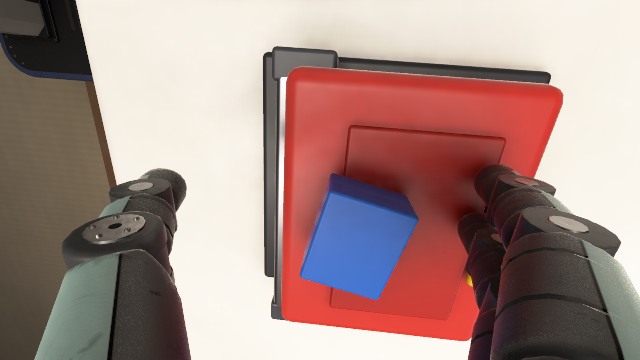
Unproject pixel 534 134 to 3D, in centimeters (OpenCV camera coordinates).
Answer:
(12.3, -2.6, 15.3)

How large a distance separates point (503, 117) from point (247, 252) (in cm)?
25.3

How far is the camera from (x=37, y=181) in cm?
114.5

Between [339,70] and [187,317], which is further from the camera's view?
[187,317]

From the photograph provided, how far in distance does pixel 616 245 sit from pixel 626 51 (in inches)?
8.76

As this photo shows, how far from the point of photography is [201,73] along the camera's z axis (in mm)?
224

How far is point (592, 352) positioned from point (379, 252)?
10.7 centimetres

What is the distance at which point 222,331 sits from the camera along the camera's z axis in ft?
1.092

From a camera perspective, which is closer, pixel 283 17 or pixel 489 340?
pixel 489 340

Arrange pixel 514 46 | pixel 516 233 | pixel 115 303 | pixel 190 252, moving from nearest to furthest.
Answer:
pixel 115 303, pixel 516 233, pixel 514 46, pixel 190 252

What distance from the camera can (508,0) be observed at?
0.627 ft

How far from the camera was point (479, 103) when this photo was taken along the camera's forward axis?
0.489ft

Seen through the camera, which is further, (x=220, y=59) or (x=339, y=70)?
(x=220, y=59)

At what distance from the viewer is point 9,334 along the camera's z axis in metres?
1.525

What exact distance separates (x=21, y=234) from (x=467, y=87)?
1.877 meters

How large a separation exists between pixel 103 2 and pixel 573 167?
40.9cm

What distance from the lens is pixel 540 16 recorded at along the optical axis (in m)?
0.193

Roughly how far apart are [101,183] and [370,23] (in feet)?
4.386

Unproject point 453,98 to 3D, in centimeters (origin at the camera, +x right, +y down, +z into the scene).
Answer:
(7.4, -4.5, 14.9)

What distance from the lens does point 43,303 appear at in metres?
1.413

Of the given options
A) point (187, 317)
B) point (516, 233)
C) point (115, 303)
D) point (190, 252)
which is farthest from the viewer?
point (187, 317)

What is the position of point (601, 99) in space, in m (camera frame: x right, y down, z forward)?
(0.220, -0.063, 0.209)

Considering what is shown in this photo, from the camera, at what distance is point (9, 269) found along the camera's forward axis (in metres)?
1.342
